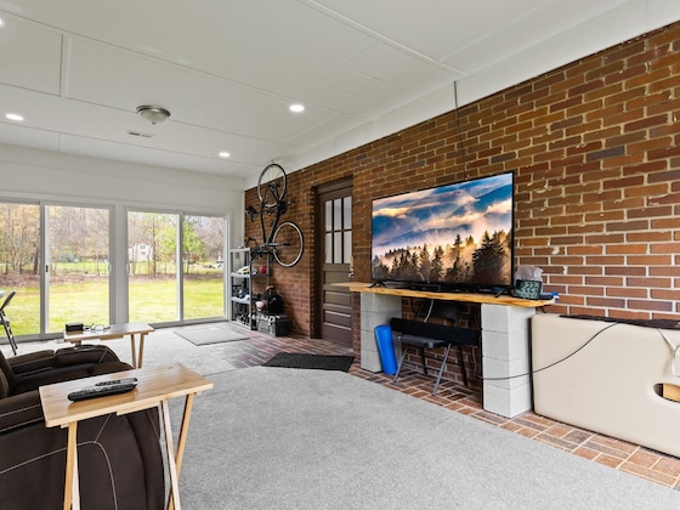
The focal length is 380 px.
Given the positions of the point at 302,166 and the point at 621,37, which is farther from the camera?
the point at 302,166

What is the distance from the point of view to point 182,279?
665 centimetres

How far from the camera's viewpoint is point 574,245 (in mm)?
2819

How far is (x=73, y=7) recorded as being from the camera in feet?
7.64

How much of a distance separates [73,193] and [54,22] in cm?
381

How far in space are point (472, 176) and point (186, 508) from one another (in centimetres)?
319

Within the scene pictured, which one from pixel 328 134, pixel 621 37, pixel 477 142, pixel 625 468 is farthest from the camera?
pixel 328 134

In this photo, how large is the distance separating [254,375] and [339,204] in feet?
8.57

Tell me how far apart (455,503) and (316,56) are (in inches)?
121

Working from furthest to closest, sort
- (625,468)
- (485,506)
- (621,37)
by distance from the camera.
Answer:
(621,37), (625,468), (485,506)

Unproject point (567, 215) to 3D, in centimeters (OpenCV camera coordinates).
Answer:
(163, -28, 285)

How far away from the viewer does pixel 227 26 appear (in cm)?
259

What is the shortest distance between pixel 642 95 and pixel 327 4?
2067mm

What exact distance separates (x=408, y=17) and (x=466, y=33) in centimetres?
50

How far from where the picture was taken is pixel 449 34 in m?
2.80

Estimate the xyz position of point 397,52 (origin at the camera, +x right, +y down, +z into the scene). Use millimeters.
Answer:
(444, -1579, 3020)

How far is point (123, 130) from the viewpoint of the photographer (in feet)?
15.0

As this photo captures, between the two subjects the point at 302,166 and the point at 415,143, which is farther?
the point at 302,166

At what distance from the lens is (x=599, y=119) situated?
2699mm

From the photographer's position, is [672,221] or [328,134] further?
[328,134]

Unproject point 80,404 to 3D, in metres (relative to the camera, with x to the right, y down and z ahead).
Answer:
(-0.84, 0.49, 1.21)

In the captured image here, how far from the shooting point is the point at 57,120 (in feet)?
13.7

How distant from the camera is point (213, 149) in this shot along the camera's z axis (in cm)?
548
